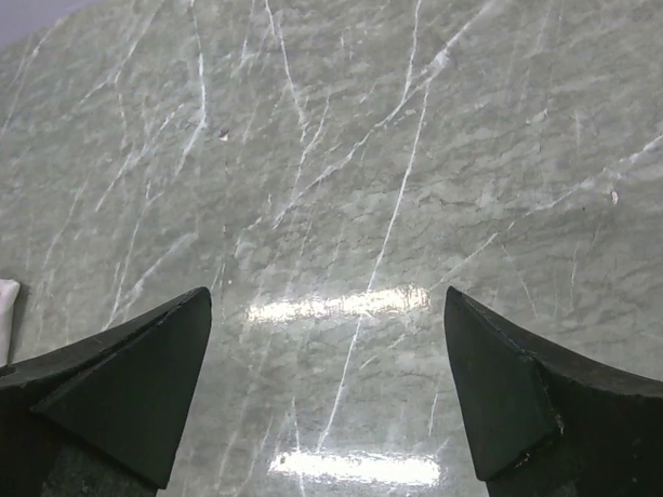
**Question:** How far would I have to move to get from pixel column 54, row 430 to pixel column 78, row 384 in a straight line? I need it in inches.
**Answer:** ~0.3 inches

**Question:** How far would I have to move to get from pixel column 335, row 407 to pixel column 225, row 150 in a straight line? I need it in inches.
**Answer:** ~11.2 inches

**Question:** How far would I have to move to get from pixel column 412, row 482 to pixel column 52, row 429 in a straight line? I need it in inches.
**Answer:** ~11.6 inches

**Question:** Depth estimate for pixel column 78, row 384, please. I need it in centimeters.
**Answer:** ~7.7 centimeters

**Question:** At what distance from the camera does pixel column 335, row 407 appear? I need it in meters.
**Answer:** ~0.344 meters

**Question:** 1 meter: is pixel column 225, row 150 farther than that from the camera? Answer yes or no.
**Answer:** No

